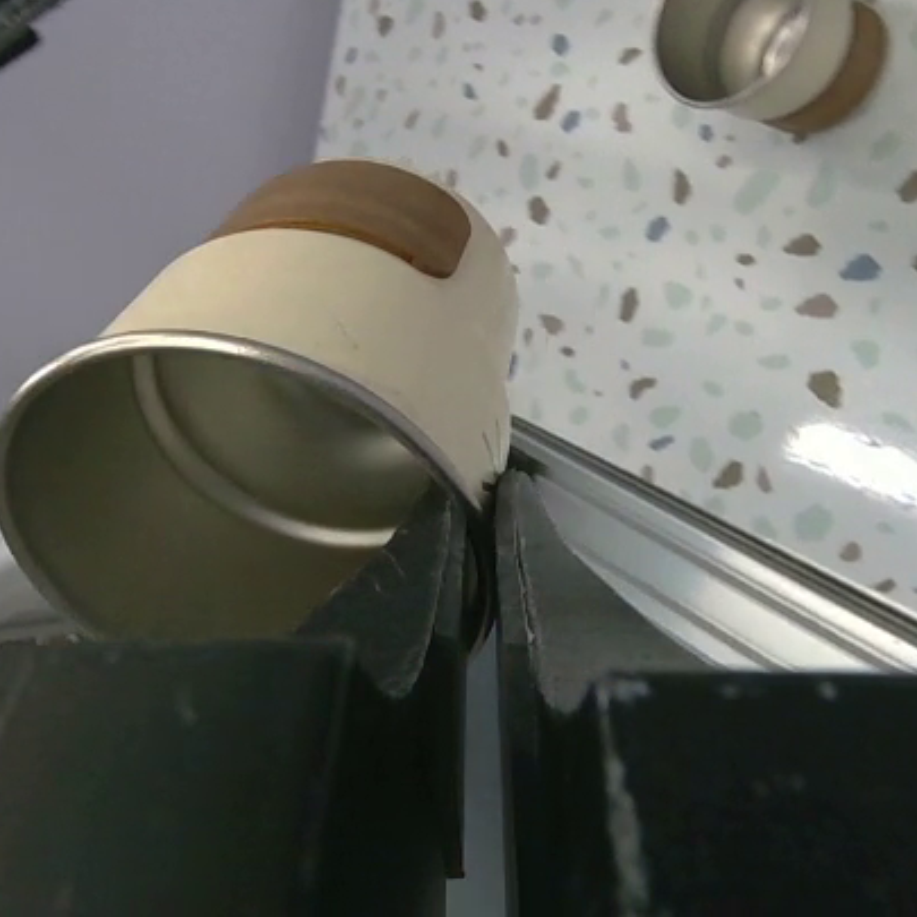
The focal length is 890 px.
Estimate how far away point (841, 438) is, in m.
0.413
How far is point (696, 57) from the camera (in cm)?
40.7
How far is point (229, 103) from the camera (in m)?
0.752
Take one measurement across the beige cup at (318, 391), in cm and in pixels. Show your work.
Physical size: about 9.9 cm
Edge pixels: (57, 606), (500, 242)
Size in pixels = sqrt((500 - 57)^2 + (606 - 242)^2) = 573 px
